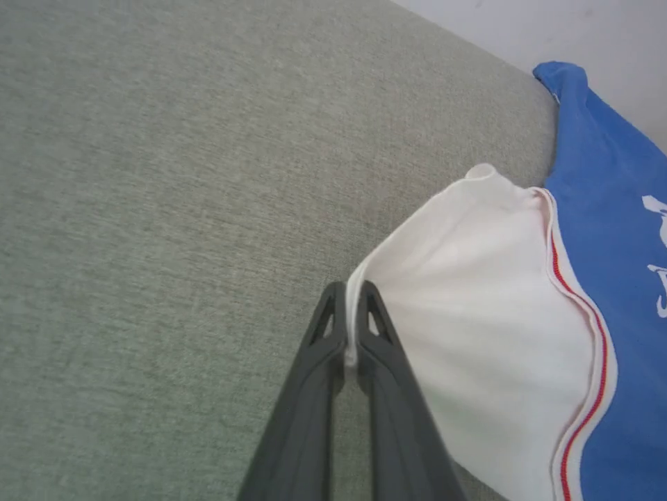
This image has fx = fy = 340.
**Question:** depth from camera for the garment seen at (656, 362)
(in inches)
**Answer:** 7.2 inches.

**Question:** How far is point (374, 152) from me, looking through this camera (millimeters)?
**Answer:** 188 millimeters.

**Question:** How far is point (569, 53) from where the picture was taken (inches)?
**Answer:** 16.5 inches.

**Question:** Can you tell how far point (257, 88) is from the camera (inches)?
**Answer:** 7.2 inches.

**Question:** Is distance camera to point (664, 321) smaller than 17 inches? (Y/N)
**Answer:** Y.

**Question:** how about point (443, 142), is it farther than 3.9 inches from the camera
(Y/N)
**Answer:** Y.

